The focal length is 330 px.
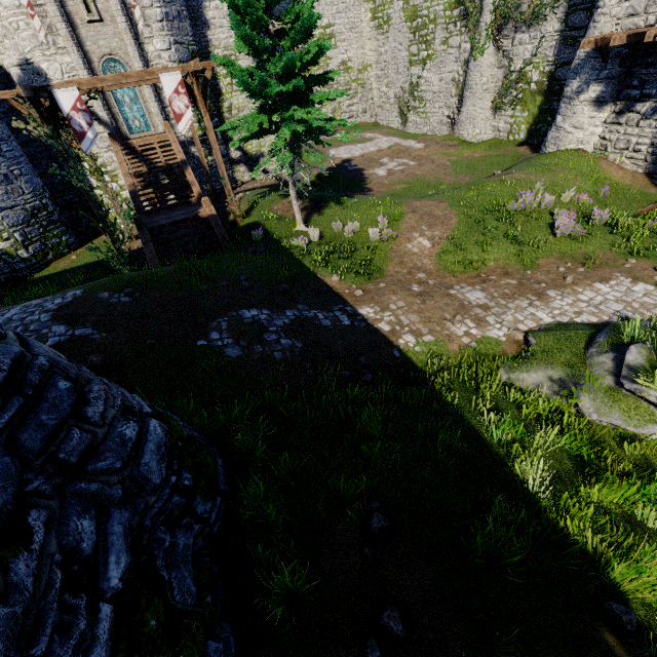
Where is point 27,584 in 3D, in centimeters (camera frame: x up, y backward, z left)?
(-184, -236, 216)

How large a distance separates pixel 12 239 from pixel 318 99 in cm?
1814

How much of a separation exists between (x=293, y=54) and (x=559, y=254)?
487 inches

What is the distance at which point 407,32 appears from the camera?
30.2 metres

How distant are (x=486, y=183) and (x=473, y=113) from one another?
13.5 meters

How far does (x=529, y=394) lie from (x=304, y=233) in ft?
39.3

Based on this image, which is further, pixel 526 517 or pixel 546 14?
pixel 546 14

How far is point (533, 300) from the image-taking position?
433 inches

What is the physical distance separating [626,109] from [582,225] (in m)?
8.43

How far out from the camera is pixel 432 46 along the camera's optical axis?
2839 cm

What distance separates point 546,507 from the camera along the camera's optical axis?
5195mm

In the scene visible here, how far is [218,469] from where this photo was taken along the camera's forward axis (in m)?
5.48

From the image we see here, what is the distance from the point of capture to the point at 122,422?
12.7ft

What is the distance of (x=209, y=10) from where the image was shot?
2217 cm

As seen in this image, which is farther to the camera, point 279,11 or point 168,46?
point 279,11

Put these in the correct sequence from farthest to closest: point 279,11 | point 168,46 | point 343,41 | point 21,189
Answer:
point 343,41 > point 279,11 > point 168,46 > point 21,189

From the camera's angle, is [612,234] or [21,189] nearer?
[612,234]

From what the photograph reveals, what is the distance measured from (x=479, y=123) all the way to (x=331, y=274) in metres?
23.2

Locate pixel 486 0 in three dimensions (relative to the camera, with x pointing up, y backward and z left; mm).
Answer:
(22668, -22703, -10890)

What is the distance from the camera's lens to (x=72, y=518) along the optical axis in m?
2.98

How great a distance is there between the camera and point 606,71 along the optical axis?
16.6 meters

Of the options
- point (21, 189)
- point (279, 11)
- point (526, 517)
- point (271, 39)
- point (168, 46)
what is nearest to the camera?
point (526, 517)

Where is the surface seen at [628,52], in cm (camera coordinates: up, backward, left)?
(1334, -1590, -1453)
